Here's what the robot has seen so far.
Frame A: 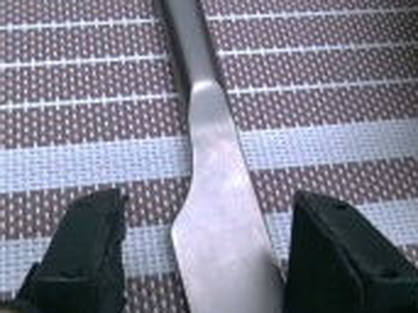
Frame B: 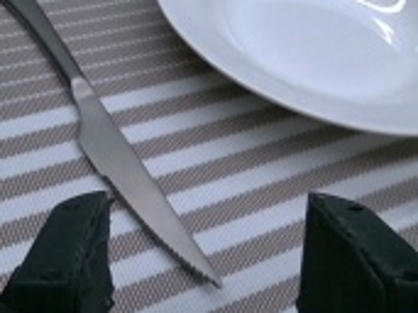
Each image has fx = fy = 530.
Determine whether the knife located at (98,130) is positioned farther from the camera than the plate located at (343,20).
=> no
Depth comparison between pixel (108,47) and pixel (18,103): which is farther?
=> Pixel (108,47) sits farther back.
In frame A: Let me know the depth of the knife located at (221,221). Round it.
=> I'd estimate 12 cm.
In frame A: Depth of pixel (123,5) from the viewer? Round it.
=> It's roughly 15 cm from the lens.
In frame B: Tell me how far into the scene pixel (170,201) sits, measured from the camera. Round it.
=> It's roughly 23 cm from the lens.
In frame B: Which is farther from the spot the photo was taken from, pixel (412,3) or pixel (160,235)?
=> Pixel (412,3), by depth.
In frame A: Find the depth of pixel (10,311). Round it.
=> I'd estimate 7 cm.
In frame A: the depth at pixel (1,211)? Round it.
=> The camera is 11 cm from pixel (1,211).
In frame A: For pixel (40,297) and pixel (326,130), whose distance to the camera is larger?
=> Pixel (326,130).
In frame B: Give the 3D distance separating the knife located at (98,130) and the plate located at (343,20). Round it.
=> I'd say 18 cm.
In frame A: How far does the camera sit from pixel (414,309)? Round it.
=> 6 cm.
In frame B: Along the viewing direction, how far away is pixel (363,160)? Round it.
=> About 28 cm from the camera.
